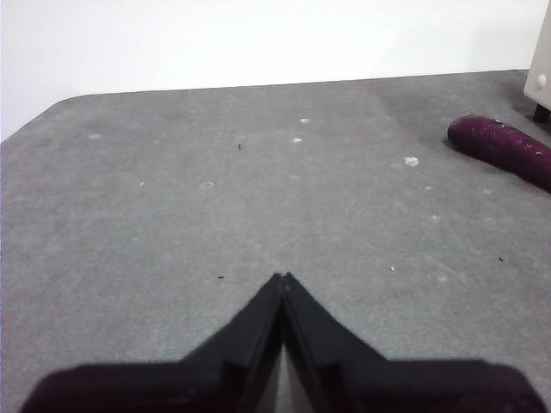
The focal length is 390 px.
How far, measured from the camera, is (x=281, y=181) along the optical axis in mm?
422

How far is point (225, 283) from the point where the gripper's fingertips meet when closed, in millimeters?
180

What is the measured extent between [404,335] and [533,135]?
37.4cm

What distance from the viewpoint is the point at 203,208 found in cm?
38.3

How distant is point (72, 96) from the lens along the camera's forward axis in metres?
0.727

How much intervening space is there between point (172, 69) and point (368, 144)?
0.415 meters

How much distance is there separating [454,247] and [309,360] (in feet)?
0.902

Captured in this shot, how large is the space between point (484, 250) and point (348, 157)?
19.6 cm

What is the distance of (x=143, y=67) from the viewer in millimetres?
706

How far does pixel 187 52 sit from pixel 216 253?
0.499 m

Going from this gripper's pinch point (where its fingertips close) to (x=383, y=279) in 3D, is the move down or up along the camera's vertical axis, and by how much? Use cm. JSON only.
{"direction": "down", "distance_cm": 2.4}

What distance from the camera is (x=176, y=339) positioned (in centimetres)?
25.5

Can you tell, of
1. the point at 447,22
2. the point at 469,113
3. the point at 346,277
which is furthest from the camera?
the point at 447,22

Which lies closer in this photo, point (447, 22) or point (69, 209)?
point (69, 209)

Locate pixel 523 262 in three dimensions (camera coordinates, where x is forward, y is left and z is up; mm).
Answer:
(300, -184, -43)

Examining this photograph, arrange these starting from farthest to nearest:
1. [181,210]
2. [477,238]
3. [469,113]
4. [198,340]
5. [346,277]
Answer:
[469,113]
[181,210]
[477,238]
[346,277]
[198,340]

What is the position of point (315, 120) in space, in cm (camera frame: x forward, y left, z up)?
(56.8, -4.9, 12.7)

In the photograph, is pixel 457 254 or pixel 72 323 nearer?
pixel 72 323

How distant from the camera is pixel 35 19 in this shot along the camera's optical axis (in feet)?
2.147

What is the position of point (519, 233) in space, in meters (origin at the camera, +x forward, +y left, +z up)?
(0.329, -0.199, -0.022)

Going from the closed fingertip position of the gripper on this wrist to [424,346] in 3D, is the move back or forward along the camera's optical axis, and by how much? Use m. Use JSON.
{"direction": "forward", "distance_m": 0.120}

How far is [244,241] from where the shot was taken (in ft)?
1.107

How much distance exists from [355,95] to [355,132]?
0.495ft

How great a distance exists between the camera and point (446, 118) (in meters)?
0.548

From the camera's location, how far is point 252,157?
476 millimetres

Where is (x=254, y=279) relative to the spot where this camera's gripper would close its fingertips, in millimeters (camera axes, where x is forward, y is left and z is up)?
(175, 22, -26)
